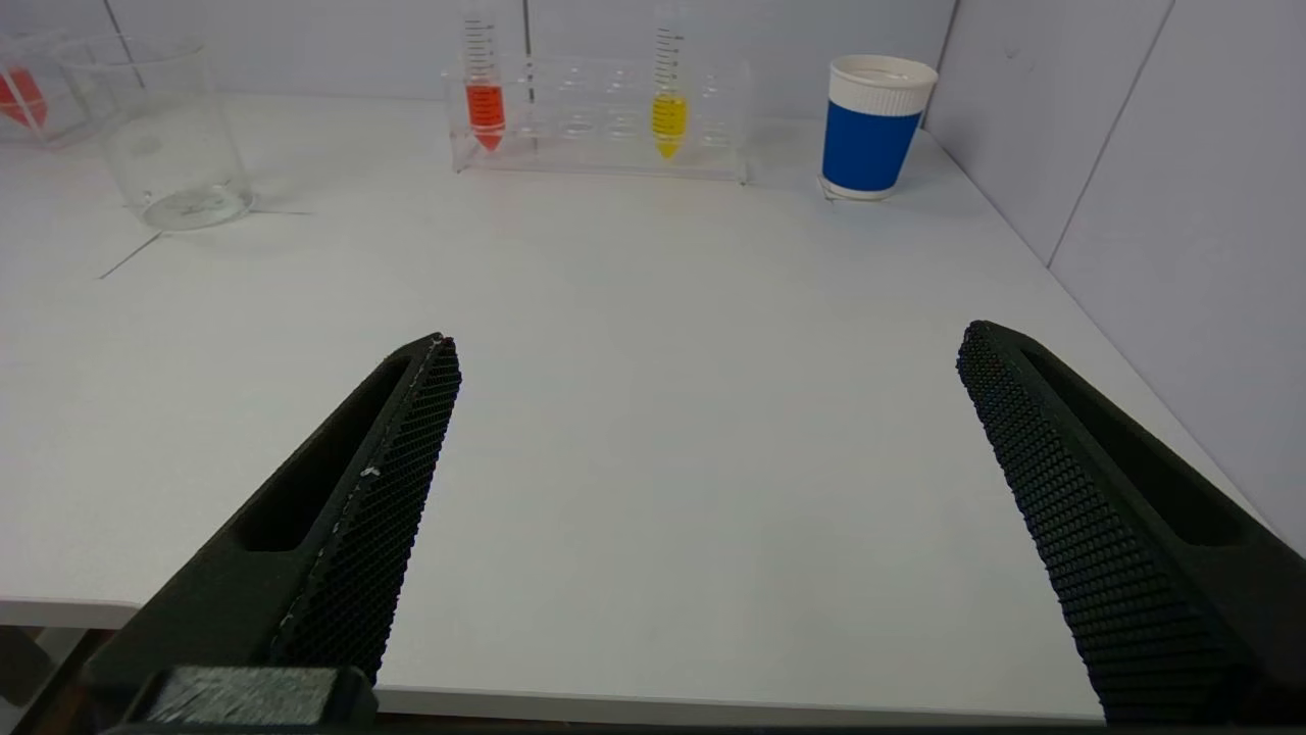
1. in this photo, which way does the test tube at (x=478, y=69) have to slide to end up at the cup: right or left?
Right.
2. Looking at this image, is the cup too wide for a gripper whose fingers open to 3 centimeters? Return a boolean.
True
